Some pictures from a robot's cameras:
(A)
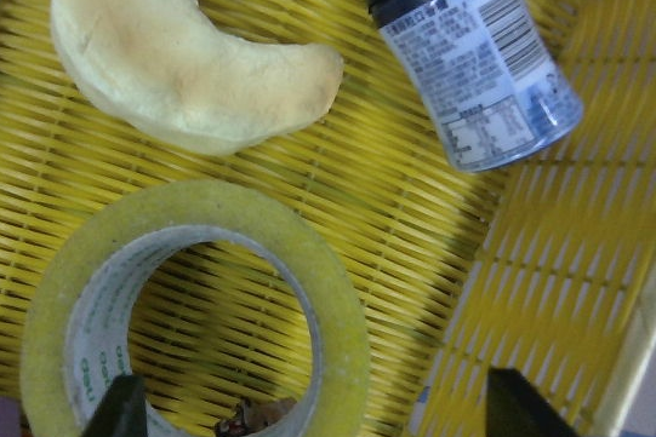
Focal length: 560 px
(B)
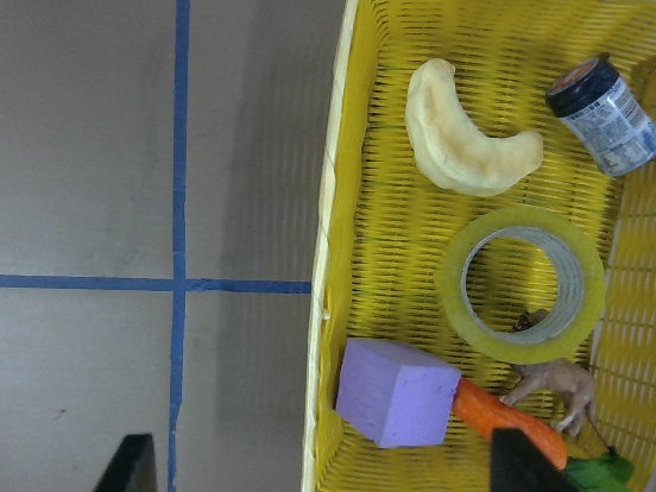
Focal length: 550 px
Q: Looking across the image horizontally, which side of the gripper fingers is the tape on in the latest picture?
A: Right
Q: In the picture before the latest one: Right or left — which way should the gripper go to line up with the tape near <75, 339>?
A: Left
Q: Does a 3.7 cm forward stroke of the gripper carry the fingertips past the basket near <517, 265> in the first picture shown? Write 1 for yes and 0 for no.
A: 0
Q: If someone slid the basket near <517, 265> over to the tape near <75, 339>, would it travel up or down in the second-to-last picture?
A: Down
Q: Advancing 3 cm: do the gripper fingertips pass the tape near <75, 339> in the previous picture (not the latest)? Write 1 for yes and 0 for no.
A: 1
